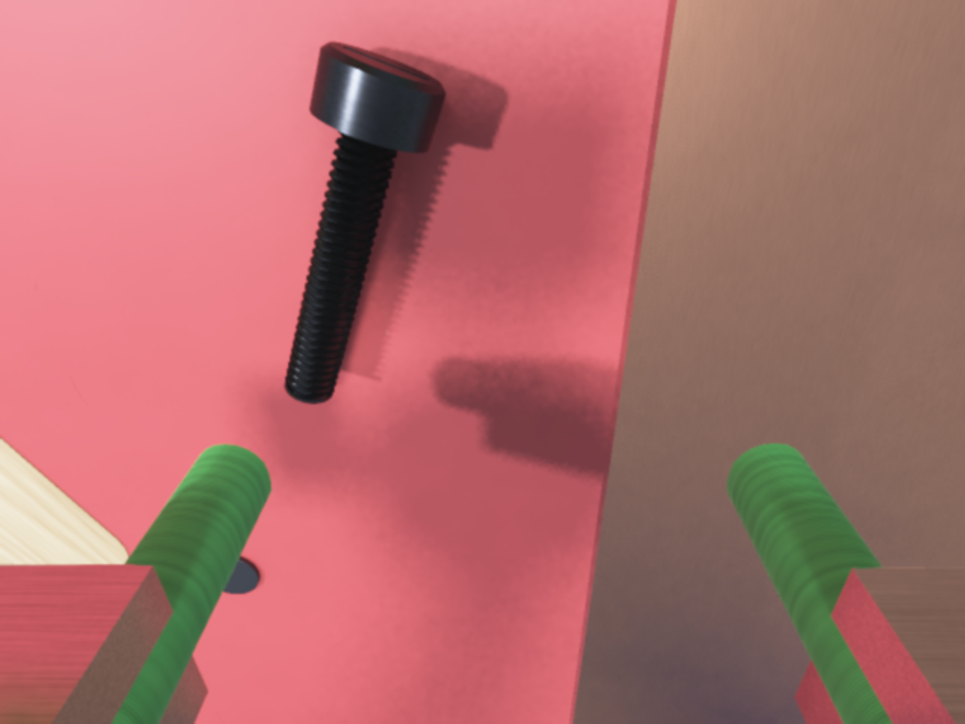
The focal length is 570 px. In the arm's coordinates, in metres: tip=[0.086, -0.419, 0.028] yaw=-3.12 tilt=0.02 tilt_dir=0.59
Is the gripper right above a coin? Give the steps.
Coin: pixel (243, 578)
Where the gripper would land: (499, 345)
Offset right in the image: about -0.084 m
Offset up in the image: about -0.086 m
Image right, in the arm's axes = (cos(yaw), sin(yaw)) = (cos(-3.12), sin(-3.12)) = (-1.000, -0.022)
Image up, in the arm's axes = (-sin(yaw), cos(yaw)) = (0.022, -1.000)
Move = offset right * image right + offset up * image up = -0.084 * (-1.000, -0.022) + (-0.086) * (0.022, -1.000) = (0.082, 0.088) m
New position = tip + move = (0.086, -0.419) + (0.082, 0.088) = (0.168, -0.331) m
Length of the move = sqrt(0.082^2 + 0.088^2) = 0.120 m
Lined up (within 0.02 m)? 0.120 >= 0.02, so no
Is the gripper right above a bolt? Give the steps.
Bolt: pixel (353, 196)
Where the gripper would land: (499, 345)
Offset right in the image: about -0.027 m
Offset up in the image: about 0.042 m
Image right, in the arm's axes = (cos(yaw), sin(yaw)) = (cos(-3.12), sin(-3.12)) = (-1.000, -0.022)
Image up, in the arm's axes = (-sin(yaw), cos(yaw)) = (0.022, -1.000)
Move = offset right * image right + offset up * image up = -0.027 * (-1.000, -0.022) + 0.042 * (0.022, -1.000) = (0.028, -0.041) m
New position = tip + move = (0.086, -0.419) + (0.028, -0.041) = (0.114, -0.460) m
Length of the move = sqrt(0.028^2 + (-0.041)^2) = 0.050 m
Lined up (within 0.02 m)? 0.050 >= 0.02, so no
